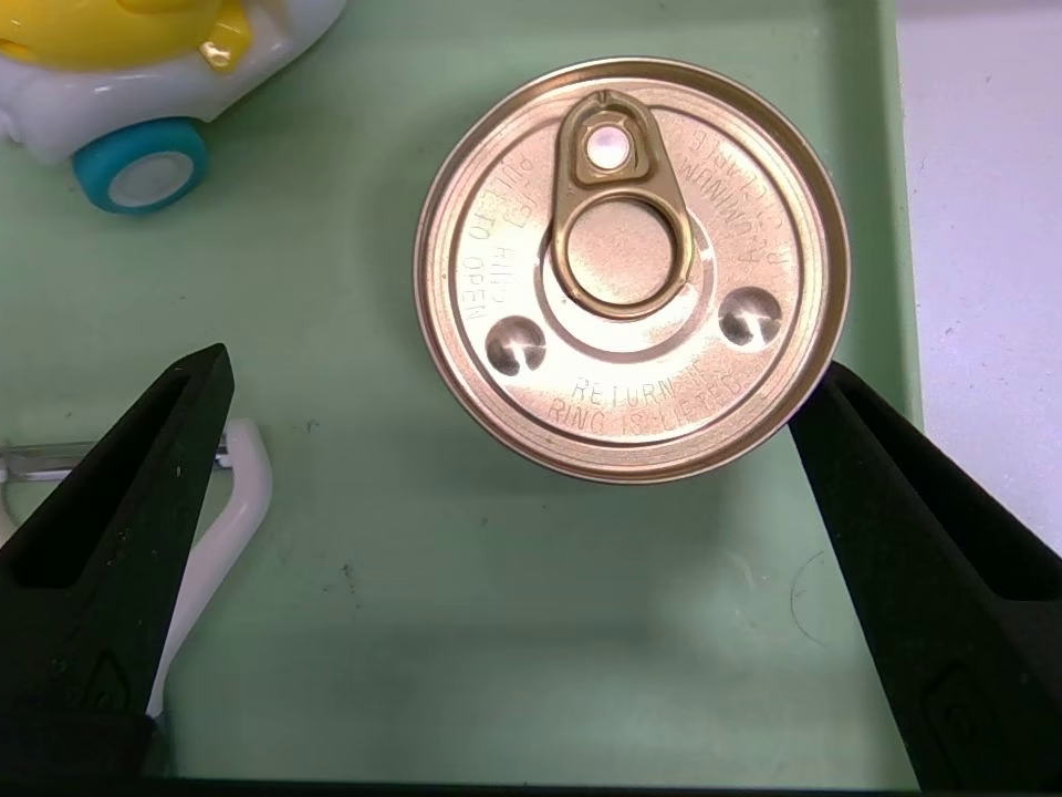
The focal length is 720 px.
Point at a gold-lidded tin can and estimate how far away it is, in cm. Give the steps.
Location: (634, 234)
Opposite edges: (415, 270), (849, 270)
Apparent size = 849 - 415 = 434 px
Physical size: about 6.7 cm
Distance = focal length * physical size / apparent size = 720 * 6.7 / 434 = 11.1 cm
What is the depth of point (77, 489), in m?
0.089
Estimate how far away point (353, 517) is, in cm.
15.4
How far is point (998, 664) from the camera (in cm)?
7.3
